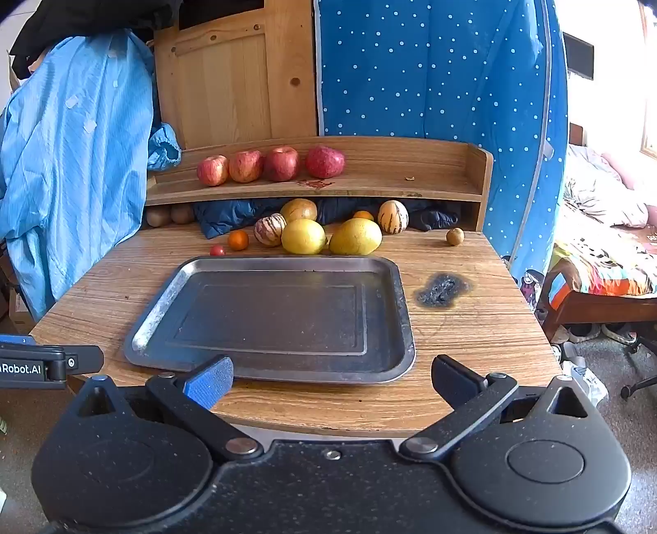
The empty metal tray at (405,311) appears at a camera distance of 0.31m.
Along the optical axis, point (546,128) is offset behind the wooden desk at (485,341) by 0.11m.
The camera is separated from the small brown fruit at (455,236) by 0.44m.
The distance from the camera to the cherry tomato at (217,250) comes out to 0.43m.
